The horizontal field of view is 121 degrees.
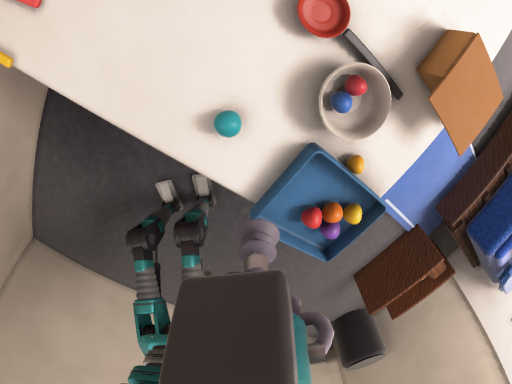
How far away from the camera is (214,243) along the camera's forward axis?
146.9 cm

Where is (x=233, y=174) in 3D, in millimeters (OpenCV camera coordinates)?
(-32, -25, 341)

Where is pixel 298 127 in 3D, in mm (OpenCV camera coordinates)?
(56, -85, 309)

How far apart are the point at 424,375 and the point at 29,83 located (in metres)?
3.609

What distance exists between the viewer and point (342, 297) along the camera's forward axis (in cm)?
202.5

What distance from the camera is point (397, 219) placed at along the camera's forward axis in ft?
4.826

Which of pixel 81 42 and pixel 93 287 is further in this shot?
pixel 93 287

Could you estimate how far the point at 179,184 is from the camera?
121.4 cm

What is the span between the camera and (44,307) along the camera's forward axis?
1087mm

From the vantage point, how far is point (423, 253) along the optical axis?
1370 mm

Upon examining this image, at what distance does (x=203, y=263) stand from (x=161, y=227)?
27.95 inches

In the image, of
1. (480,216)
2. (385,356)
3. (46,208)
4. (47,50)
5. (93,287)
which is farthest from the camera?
(385,356)

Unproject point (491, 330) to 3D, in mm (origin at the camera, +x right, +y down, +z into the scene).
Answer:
(2108, 1240, 1161)

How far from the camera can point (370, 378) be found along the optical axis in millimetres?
1941

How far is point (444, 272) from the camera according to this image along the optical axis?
1.463 m

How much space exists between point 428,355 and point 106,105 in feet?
9.561

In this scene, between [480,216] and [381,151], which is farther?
[480,216]

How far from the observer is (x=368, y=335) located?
6.345ft

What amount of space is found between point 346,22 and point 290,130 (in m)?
0.159

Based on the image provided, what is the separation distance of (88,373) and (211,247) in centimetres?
126.2

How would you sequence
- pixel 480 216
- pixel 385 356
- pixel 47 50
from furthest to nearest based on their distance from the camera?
1. pixel 385 356
2. pixel 480 216
3. pixel 47 50

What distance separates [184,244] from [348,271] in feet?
4.841

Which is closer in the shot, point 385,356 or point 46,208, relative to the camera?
point 46,208
